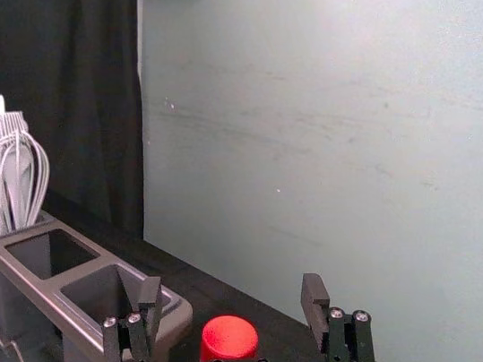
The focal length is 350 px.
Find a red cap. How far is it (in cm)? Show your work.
Pixel: (228, 337)
Edges: (202, 338), (257, 338)
Size in pixels = 257 − 202 = 55 px
Real size ≈ 2.8 cm
Distance = focal length × real size ÷ size in pixels = 350 × 2.8 ÷ 55 = 17.8 cm
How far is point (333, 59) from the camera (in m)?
0.63
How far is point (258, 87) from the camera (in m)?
0.73
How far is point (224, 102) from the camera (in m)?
0.79
